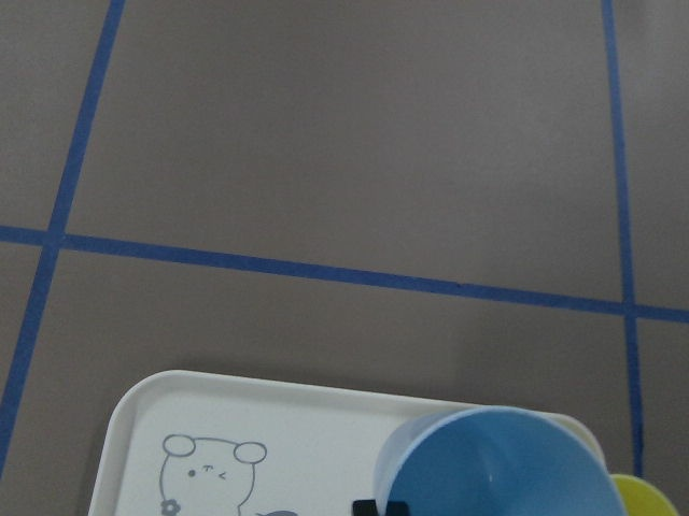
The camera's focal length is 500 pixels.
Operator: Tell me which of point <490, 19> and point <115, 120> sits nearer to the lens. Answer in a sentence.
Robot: Point <115, 120> is closer.
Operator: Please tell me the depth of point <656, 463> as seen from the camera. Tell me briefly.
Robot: Maybe 306 mm.
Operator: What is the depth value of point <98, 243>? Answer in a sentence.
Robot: Point <98, 243> sits about 297 mm away.
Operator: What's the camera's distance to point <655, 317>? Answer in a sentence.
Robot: Its depth is about 331 mm.
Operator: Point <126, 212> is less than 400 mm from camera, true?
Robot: yes
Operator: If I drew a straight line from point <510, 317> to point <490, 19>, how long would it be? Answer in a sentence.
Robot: I get 226 mm.
